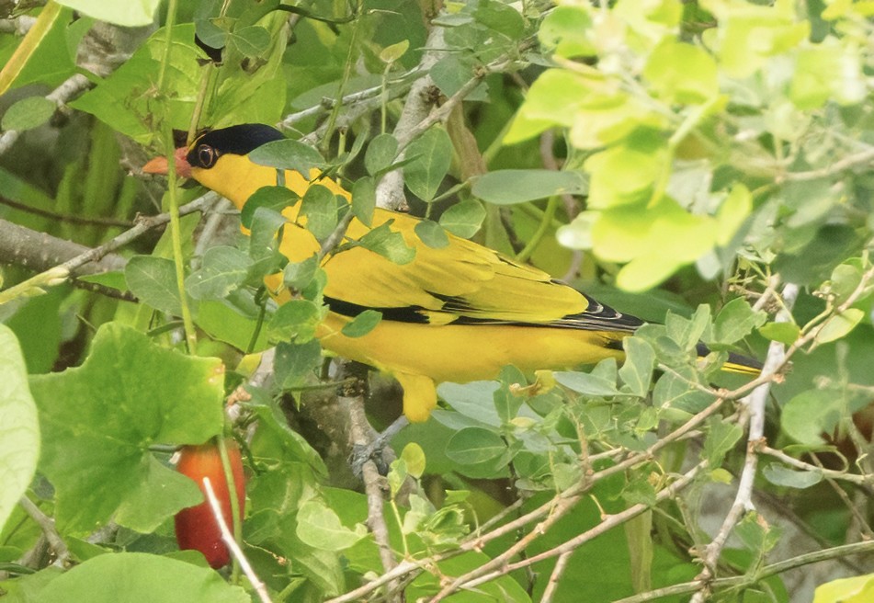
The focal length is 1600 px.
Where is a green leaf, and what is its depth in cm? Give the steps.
Pixel: (122, 422)
Opposite edges: (56, 516), (181, 356)
Size in the image = √((181 − 56)² + (516 − 356)²) = 203 px
Physical size ≈ 7.5 cm
Depth = focal length × physical size ÷ size in the image = 1600 × 7.5 ÷ 203 = 59.1 cm
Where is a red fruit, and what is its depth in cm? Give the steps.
Pixel: (202, 514)
Opposite edges: (209, 564), (213, 444)
Size in the image = √((213 − 209)² + (564 − 444)²) = 120 px
Physical size ≈ 4.6 cm
Depth = focal length × physical size ÷ size in the image = 1600 × 4.6 ÷ 120 = 61.3 cm
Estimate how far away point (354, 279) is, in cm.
85.5
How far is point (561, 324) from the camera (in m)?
0.89
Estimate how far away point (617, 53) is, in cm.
44.3
